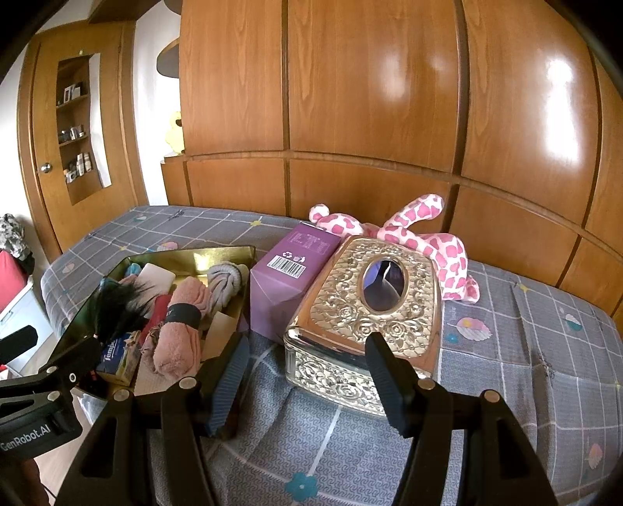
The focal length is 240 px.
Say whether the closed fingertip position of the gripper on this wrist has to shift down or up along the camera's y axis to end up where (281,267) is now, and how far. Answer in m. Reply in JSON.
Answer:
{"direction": "up", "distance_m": 0.041}

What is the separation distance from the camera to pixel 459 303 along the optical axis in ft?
1.10

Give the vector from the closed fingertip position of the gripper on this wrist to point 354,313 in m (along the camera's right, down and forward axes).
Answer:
(0.036, -0.005, 0.049)

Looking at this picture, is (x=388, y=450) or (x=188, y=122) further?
(x=188, y=122)

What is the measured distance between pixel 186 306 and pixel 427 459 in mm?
255

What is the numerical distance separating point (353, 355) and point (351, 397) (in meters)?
0.05

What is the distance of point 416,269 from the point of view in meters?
0.23

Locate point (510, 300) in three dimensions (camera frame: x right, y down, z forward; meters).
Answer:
(0.386, 0.054, 0.329)

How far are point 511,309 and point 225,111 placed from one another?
2.615 ft

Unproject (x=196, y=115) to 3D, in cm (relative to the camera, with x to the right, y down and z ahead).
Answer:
(-32.7, -46.9, 54.7)

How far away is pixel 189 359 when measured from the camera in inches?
7.81

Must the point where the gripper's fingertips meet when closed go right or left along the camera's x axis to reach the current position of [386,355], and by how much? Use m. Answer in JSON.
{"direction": "right", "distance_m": 0.032}

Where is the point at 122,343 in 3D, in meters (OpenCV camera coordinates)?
(-0.237, 0.092, 0.231)

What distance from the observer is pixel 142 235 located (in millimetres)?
563

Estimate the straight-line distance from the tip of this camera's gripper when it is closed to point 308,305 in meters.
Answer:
0.06

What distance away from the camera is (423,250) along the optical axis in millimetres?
263

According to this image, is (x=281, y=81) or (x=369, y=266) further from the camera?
(x=281, y=81)

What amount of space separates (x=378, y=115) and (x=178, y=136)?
2.210ft

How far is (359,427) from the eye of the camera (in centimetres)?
19.3

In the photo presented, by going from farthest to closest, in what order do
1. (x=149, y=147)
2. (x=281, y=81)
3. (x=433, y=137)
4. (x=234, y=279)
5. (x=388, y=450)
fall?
(x=149, y=147), (x=281, y=81), (x=433, y=137), (x=234, y=279), (x=388, y=450)

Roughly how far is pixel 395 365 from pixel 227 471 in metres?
0.19

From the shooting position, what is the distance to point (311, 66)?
375 millimetres

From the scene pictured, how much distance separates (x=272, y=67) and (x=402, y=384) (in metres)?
0.62

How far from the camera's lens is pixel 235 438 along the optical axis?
180 millimetres

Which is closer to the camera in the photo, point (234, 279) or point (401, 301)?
point (401, 301)

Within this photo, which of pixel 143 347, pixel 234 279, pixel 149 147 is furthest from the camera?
pixel 149 147

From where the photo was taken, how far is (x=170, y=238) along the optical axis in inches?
20.74
